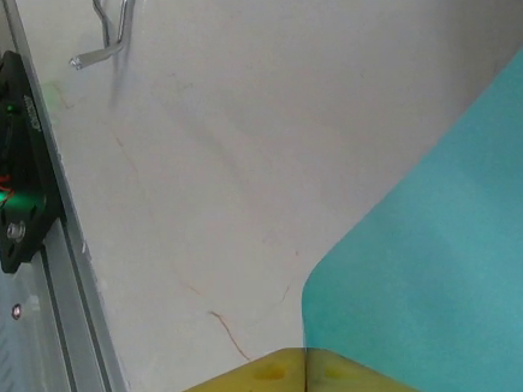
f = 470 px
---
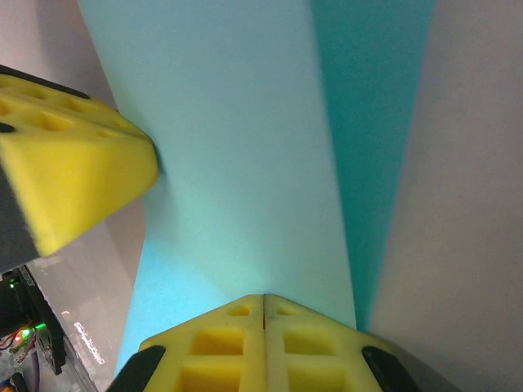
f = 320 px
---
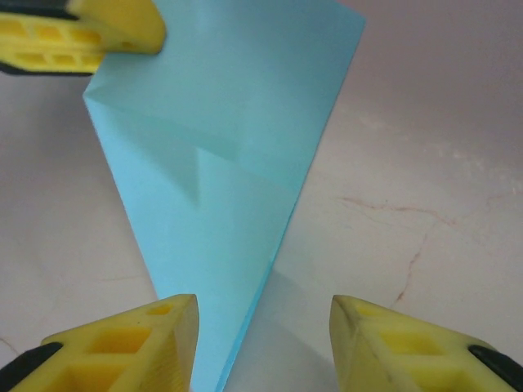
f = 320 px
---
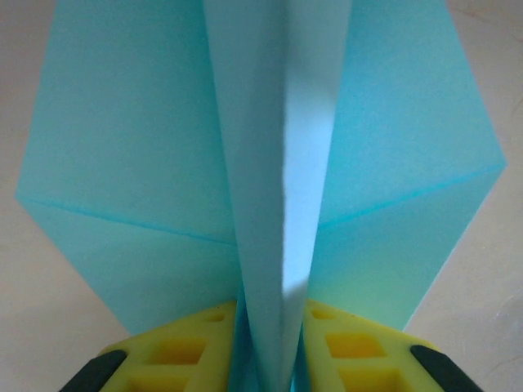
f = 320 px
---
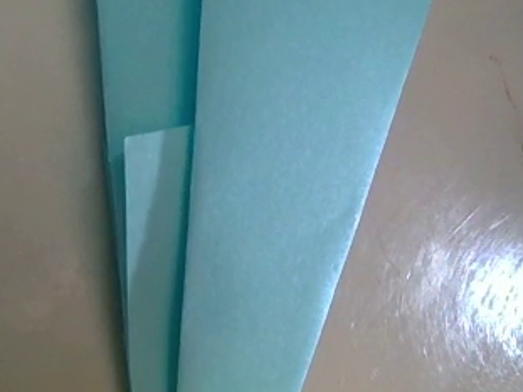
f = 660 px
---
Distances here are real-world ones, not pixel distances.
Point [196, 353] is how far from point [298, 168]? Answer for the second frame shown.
It comes to 48 mm.

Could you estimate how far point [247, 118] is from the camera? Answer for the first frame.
About 193 mm from the camera.

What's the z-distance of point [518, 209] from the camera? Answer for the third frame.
The camera is 121 mm from point [518, 209].

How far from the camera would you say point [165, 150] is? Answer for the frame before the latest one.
Point [165, 150] sits about 85 mm away.

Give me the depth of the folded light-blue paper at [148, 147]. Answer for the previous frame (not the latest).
That's 84 mm.

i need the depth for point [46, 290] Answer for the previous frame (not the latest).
It's 88 mm away.

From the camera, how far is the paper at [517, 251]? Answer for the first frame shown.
It's roughly 111 mm from the lens.

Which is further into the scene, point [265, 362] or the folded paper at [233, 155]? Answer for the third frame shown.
the folded paper at [233, 155]

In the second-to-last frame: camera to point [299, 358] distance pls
It's 71 mm away.

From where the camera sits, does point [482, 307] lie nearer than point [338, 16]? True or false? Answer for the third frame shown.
true

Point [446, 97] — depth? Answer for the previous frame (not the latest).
Close to 88 mm.

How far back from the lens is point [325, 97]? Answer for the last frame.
About 90 mm.

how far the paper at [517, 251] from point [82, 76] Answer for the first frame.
Just about 291 mm.

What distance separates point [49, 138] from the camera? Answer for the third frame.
Around 204 mm.

